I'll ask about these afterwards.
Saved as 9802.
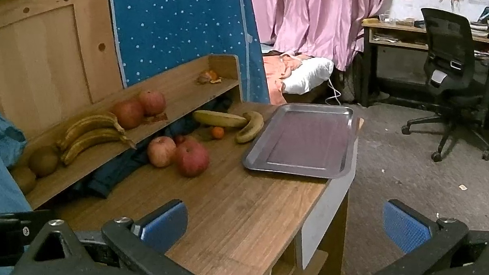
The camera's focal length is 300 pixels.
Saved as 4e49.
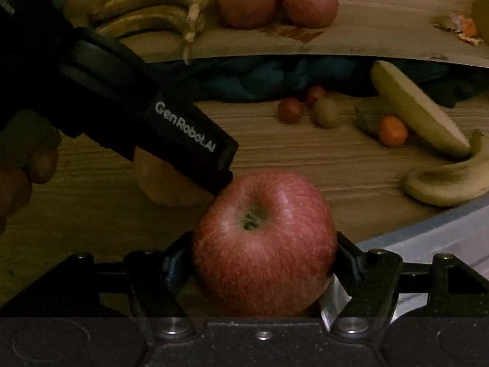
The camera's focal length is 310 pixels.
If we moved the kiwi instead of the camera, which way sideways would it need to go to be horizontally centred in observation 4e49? left
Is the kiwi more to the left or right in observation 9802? left
